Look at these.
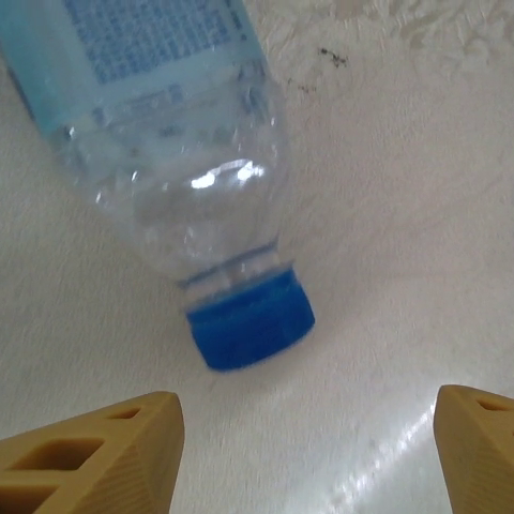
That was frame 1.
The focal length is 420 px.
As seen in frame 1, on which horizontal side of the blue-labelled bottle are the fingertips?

right

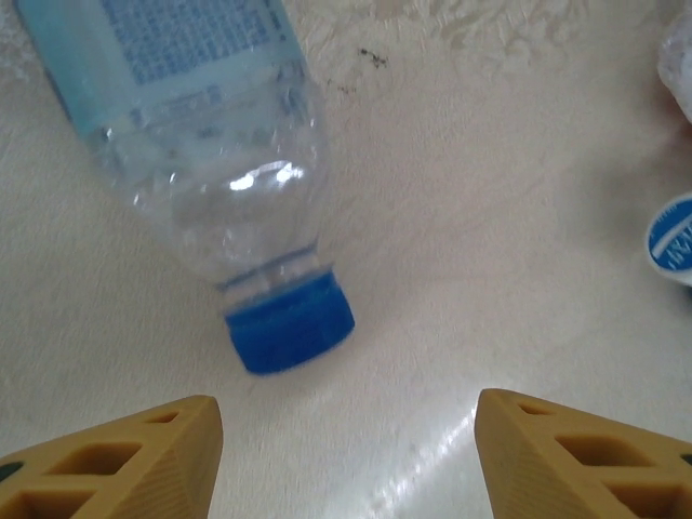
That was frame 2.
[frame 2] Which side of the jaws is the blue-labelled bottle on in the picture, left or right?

left

